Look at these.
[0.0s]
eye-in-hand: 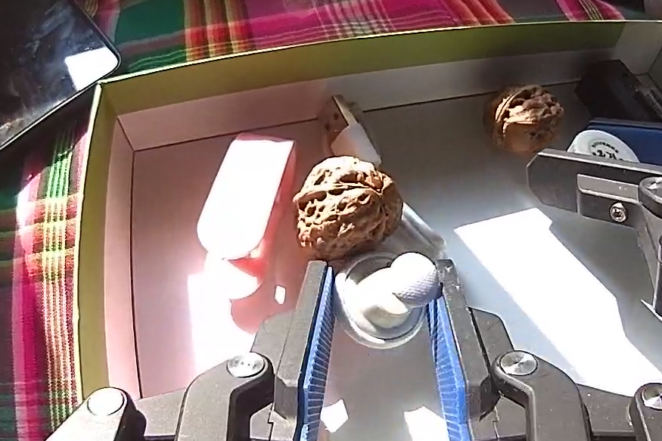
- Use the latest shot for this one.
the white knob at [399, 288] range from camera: 10.2 cm
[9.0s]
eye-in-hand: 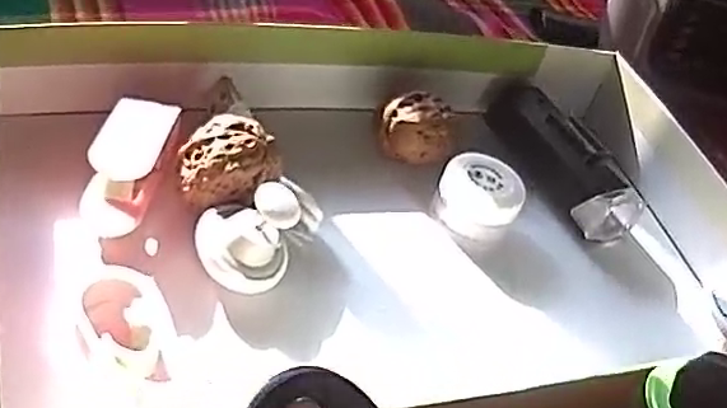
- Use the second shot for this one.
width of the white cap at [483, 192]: 2.8 cm
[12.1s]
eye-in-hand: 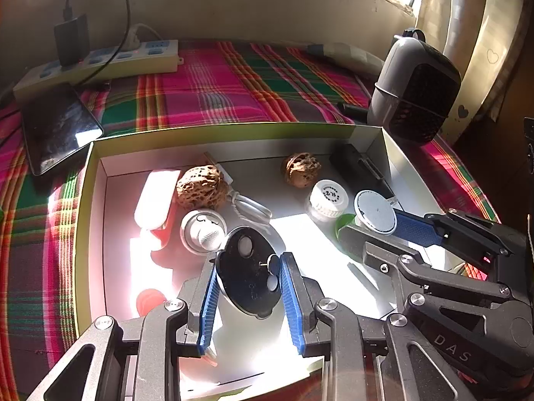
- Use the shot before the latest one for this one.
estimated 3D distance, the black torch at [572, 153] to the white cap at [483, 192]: 4.8 cm
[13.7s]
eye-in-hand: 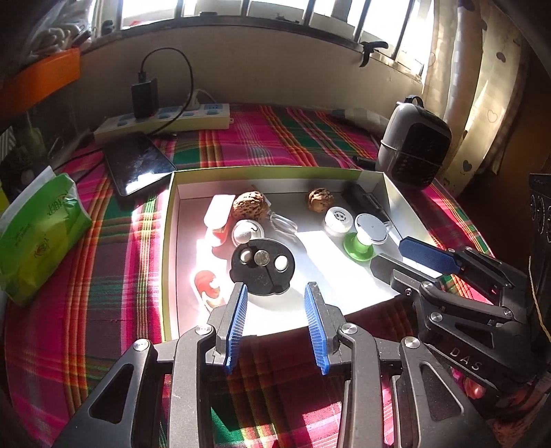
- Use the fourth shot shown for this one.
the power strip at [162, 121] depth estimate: 27.4 cm
